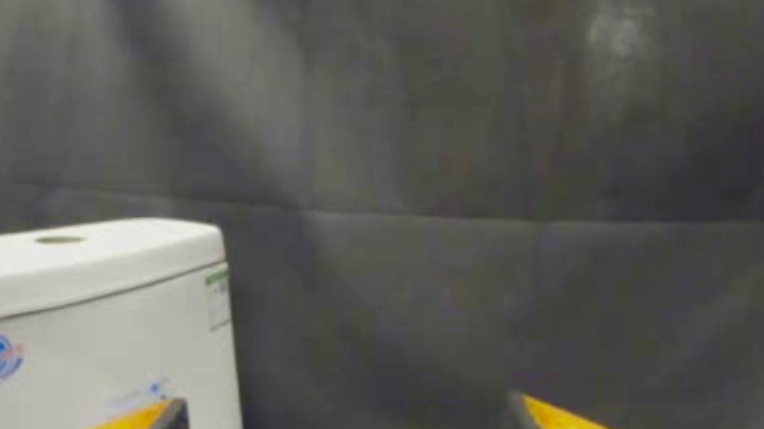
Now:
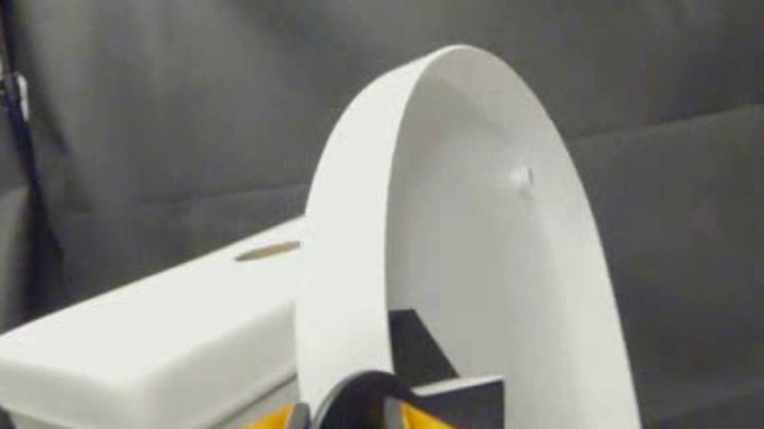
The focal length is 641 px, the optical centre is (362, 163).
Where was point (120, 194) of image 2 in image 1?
[6, 171]
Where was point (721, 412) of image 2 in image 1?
out of view
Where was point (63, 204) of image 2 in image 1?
out of view
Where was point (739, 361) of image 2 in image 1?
[463, 421]
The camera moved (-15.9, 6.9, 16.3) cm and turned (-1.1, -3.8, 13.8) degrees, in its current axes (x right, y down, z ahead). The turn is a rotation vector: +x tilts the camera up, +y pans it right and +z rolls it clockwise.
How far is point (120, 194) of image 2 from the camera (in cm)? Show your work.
Same point in image 1: (6, 171)
Lens distortion: too large to triangulate
Estimated depth ≈ 64.6 cm
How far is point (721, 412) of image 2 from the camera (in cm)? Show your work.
Same point in image 1: out of view, so can't triangulate
Estimated depth ≈ 62.1 cm
